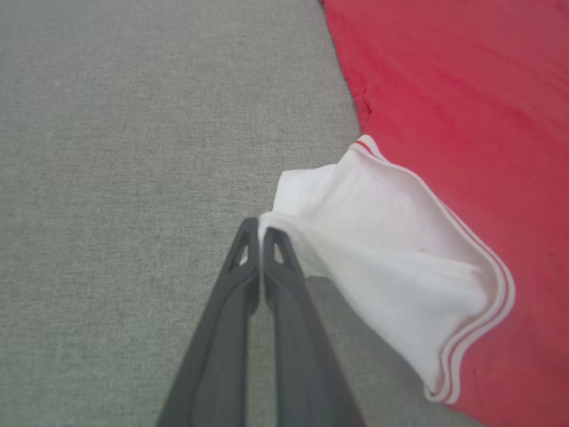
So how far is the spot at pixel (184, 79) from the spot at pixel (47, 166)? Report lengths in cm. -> 11.3 centimetres
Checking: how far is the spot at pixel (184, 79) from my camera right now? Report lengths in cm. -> Roughly 21.9 centimetres.
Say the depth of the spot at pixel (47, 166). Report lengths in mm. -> Looks like 176 millimetres.
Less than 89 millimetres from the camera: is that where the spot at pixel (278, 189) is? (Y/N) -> N
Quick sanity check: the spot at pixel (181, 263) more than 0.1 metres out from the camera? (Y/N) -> Y
